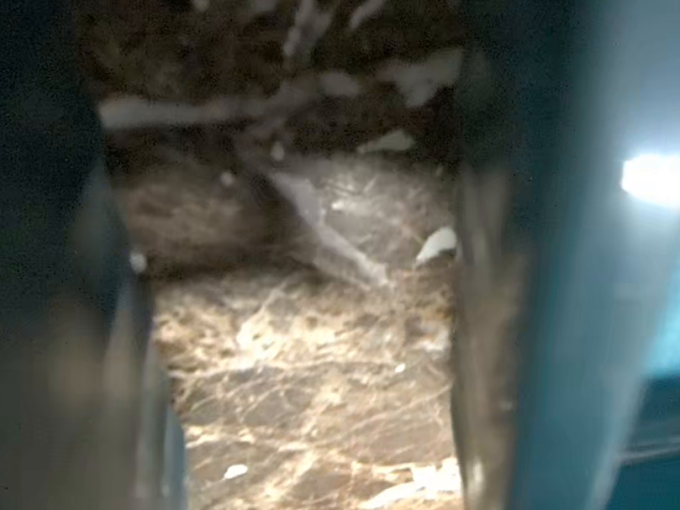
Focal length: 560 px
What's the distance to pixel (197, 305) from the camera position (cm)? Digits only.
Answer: 11.0
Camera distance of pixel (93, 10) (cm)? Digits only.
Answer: 7.8
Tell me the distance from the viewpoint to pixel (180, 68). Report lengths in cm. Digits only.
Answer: 8.3
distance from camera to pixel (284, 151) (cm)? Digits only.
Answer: 9.1
